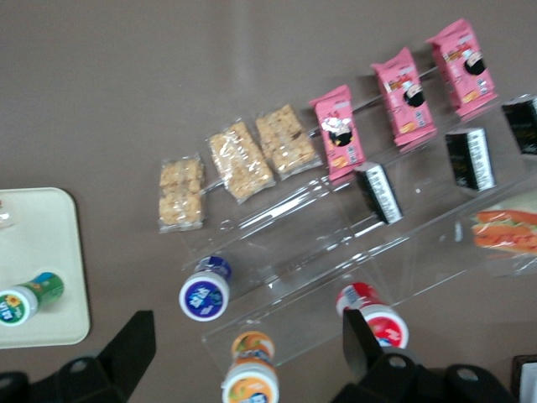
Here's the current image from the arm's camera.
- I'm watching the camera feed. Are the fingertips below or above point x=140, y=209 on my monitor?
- Below.
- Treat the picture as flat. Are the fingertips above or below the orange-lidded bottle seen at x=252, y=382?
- Above.
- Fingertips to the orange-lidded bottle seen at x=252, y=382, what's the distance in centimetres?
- 20.4 cm.
